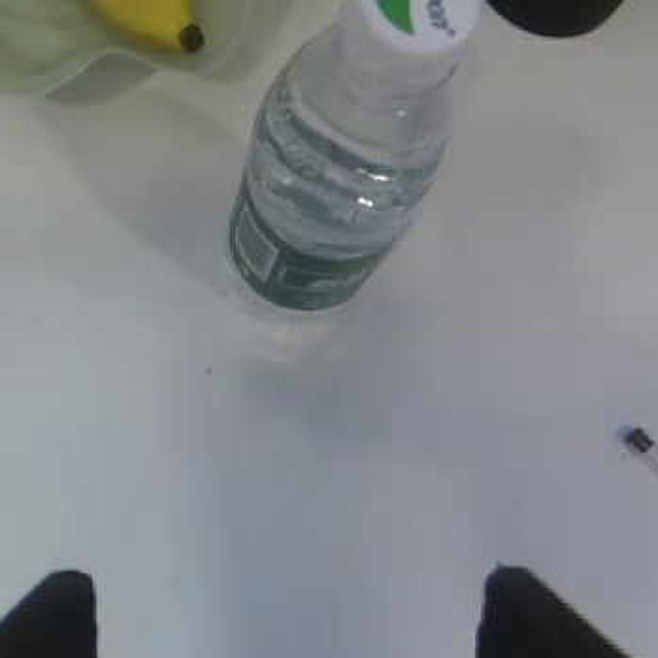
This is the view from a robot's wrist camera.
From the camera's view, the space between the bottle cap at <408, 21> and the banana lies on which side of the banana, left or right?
right
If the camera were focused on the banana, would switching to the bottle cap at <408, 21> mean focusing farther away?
no
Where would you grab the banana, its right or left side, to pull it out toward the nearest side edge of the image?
left
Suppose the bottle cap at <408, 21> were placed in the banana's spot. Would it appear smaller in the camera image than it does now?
yes
